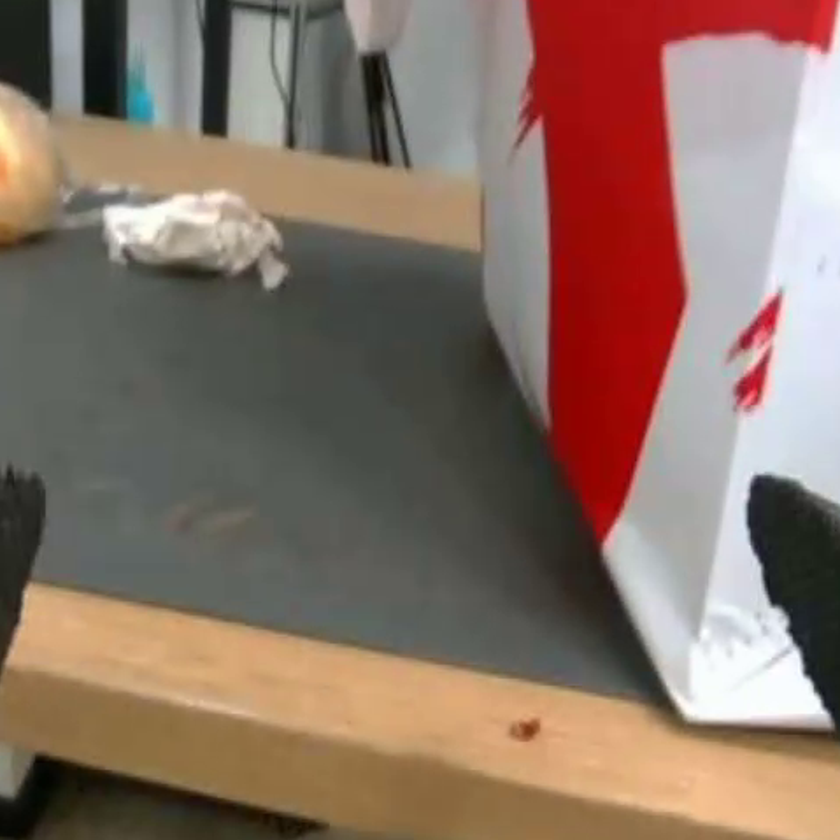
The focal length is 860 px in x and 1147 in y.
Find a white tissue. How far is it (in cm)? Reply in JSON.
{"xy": [192, 228], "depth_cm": 46.8}
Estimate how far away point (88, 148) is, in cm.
74.0
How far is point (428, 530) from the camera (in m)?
0.295
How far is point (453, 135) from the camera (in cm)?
302.8
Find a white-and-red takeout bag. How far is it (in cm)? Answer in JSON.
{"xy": [823, 132], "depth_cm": 18.6}
